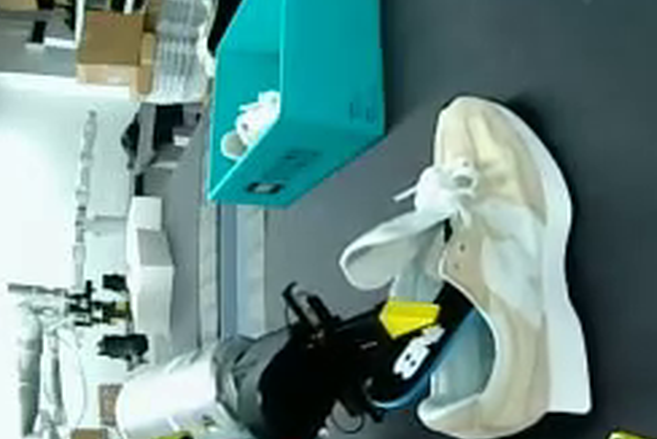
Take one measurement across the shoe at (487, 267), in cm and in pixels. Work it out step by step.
Actual size ≈ 15.9 cm
Edge pixels: (355, 282), (563, 259)
Size in the image = √((563 − 355)² + (282 − 259)²) = 209 px
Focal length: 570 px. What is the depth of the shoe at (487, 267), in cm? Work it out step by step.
Distance = focal length × actual size ÷ size in the image = 570 × 15.9 ÷ 209 = 43.4 cm
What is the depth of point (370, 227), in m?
0.706
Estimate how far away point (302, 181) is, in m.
0.848
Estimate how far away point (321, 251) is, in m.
0.835
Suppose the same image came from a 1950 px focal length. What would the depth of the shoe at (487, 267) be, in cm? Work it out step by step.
Distance = focal length × actual size ÷ size in the image = 1950 × 15.9 ÷ 209 = 148.3 cm
